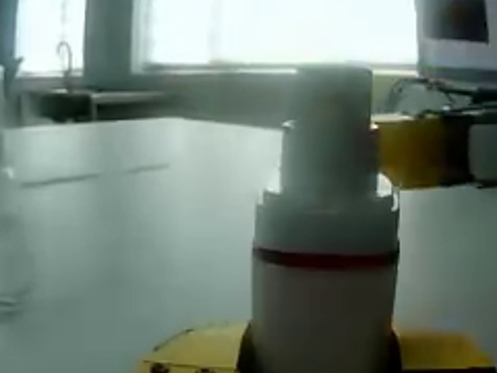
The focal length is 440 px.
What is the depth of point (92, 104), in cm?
186.2
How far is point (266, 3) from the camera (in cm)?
167.1
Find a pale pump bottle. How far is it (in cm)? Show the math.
Pixel: (328, 216)
Opposite edges: (253, 263), (396, 268)
Size in the image = sqrt((396 - 253)^2 + (268 - 263)^2) = 143 px
Actual size ≈ 3.1 cm
Distance = focal length * actual size / size in the image = 440 * 3.1 / 143 = 9.5 cm
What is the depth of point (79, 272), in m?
0.242
